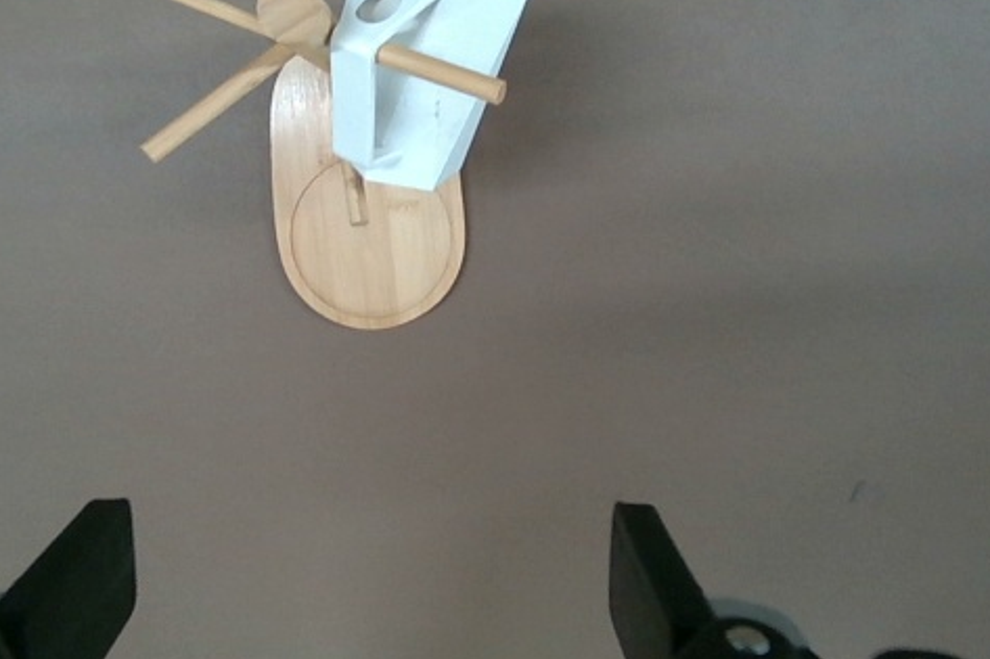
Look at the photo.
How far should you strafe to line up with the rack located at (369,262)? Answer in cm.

left 3.0 cm

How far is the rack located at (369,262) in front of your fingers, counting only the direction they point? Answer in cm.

roughly 43.5 cm

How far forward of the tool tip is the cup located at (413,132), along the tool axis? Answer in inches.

roughly 8.4 in

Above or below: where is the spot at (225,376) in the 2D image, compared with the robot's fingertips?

above

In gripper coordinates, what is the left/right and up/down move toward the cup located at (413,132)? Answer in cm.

right 0.6 cm / up 9.5 cm

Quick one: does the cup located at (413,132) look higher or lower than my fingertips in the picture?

higher

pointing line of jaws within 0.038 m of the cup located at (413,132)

no

